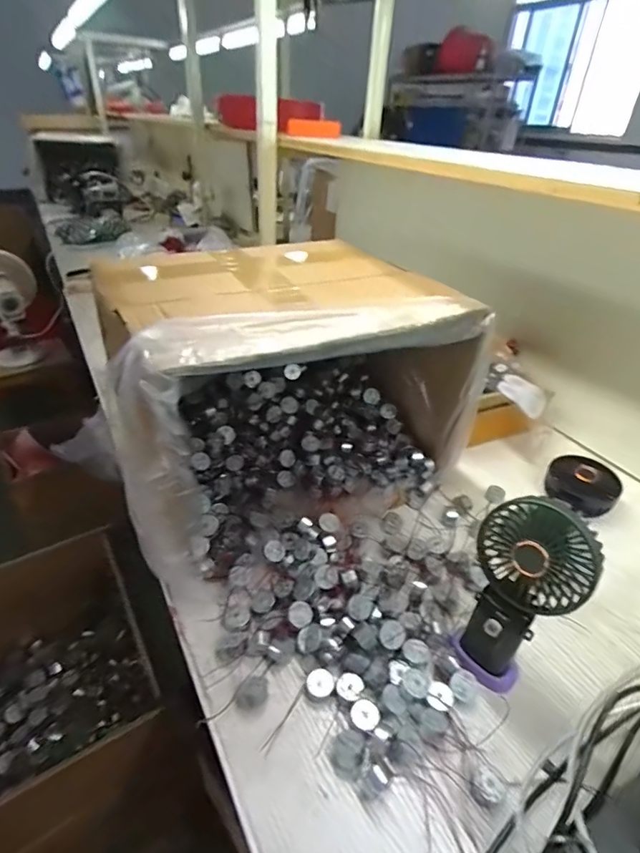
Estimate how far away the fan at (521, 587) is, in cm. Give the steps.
Opposite edges: (586, 522), (461, 665)
True span ≈ 15.9 cm
Span in pixels = √((586 − 461)² + (665 − 522)²) = 190 px
Focal length ≈ 450 px
Depth = focal length × true span ÷ span in pixels = 450 × 15.9 ÷ 190 = 37.7 cm
